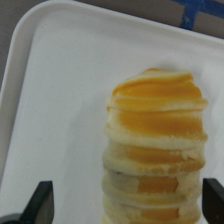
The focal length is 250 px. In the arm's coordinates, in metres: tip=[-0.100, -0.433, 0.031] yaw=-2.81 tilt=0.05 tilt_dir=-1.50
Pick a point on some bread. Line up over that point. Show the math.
Bread: at (155, 149)
Where the gripper would land: (126, 186)
Offset right in the picture: about 0.017 m
Offset up in the picture: about 0.026 m
Picture right, in the arm's axes = (cos(yaw), sin(yaw)) = (cos(-2.81), sin(-2.81)) = (-0.946, -0.326)
Picture up, in the arm's axes = (-sin(yaw), cos(yaw)) = (0.326, -0.946)
Move = offset right * picture right + offset up * picture up = 0.017 * (-0.946, -0.326) + 0.026 * (0.326, -0.946) = (-0.008, -0.030) m
Goal = tip + move = (-0.100, -0.433) + (-0.008, -0.030) = (-0.108, -0.463) m
Distance to move = sqrt((-0.008)^2 + (-0.030)^2) = 0.031 m
Lined up already (within 0.02 m)? 0.031 >= 0.02, so no
